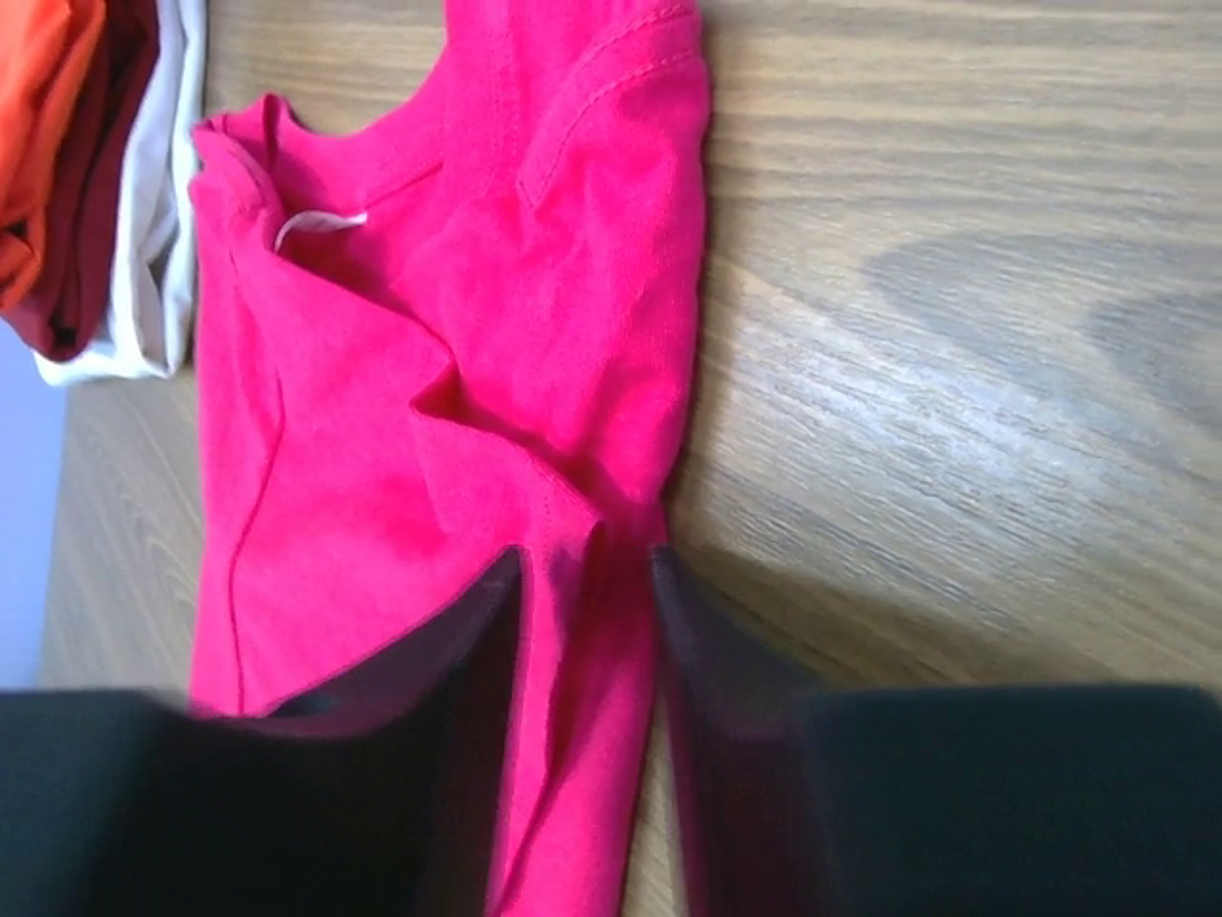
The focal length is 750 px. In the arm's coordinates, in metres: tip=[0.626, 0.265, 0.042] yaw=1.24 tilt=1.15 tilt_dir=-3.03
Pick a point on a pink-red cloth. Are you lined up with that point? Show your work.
Pink-red cloth: pixel (443, 362)
Where the gripper would land if lowered straight down: (585, 561)
Error right in the image ≈ -0.057 m
Error up in the image ≈ 0.050 m
Image right, in the arm's axes = (cos(yaw), sin(yaw)) = (cos(1.24), sin(1.24)) = (0.325, 0.946)
Image up, in the arm's axes = (-sin(yaw), cos(yaw)) = (-0.946, 0.325)
Move = error right × image right + error up × image up = -0.057 × (0.325, 0.946) + 0.050 × (-0.946, 0.325) = (-0.066, -0.038) m
Target = tip + move = (0.626, 0.265) + (-0.066, -0.038) = (0.560, 0.227) m
Length of the move = √((-0.066)² + (-0.038)²) = 0.076 m
Lined up (within 0.02 m)? 0.076 ≥ 0.02, so no
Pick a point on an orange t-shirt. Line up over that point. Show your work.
Orange t-shirt: pixel (48, 37)
Where the gripper would land if lowered straight down: (585, 561)
Error right in the image ≈ -0.263 m
Error up in the image ≈ 0.213 m
Image right, in the arm's axes = (cos(yaw), sin(yaw)) = (cos(1.24), sin(1.24)) = (0.325, 0.946)
Image up, in the arm's axes = (-sin(yaw), cos(yaw)) = (-0.946, 0.325)
Move = error right × image right + error up × image up = -0.263 × (0.325, 0.946) + 0.213 × (-0.946, 0.325) = (-0.287, -0.180) m
Target = tip + move = (0.626, 0.265) + (-0.287, -0.180) = (0.339, 0.085) m
Length of the move = √((-0.287)² + (-0.180)²) = 0.339 m
Lined up before moving (within 0.02 m)? 0.339 ≥ 0.02, so no
